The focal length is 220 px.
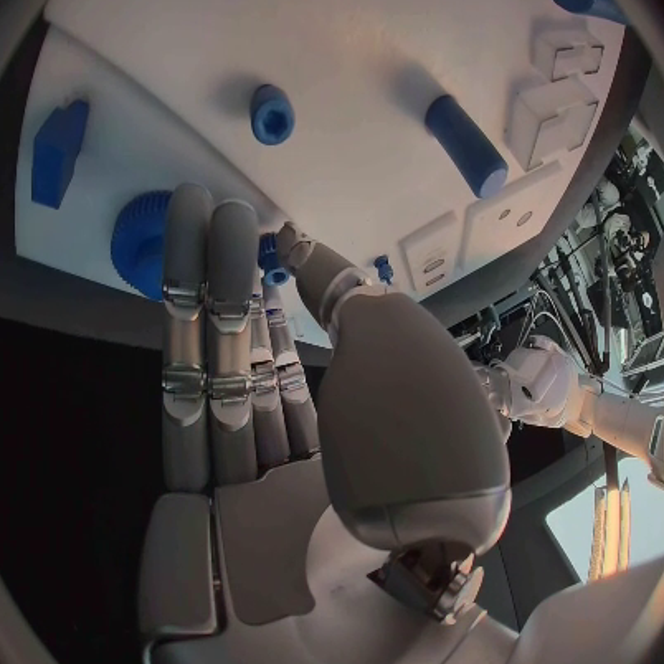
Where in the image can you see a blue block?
(63, 149)

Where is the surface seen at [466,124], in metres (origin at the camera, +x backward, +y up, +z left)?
(-0.063, 0.065, -0.053)

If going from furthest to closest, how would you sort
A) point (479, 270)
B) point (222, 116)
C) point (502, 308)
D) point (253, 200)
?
point (502, 308)
point (479, 270)
point (253, 200)
point (222, 116)

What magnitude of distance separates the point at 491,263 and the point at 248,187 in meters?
0.35

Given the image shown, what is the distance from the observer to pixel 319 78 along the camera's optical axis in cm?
5.5

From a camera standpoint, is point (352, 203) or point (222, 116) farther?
point (352, 203)

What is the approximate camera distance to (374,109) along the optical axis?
7.0cm

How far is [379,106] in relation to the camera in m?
0.07

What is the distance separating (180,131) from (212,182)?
0.03 meters

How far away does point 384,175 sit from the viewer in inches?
4.00

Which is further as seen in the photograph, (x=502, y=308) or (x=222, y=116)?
(x=502, y=308)

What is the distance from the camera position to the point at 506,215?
0.554 feet

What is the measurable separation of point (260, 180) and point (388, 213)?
0.10 meters

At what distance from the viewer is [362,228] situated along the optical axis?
150 millimetres

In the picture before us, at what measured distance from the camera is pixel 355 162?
0.09 meters

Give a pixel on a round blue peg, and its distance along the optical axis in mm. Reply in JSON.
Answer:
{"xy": [273, 113], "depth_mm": 51}

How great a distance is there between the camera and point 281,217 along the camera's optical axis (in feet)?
0.38

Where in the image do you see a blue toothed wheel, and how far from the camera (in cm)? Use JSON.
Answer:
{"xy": [139, 241], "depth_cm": 7.8}

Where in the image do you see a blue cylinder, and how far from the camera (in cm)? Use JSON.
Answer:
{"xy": [466, 146], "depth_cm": 6.4}

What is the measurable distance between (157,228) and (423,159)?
13.4 cm

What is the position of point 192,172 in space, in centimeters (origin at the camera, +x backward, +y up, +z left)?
(-7.6, 5.6, 6.1)
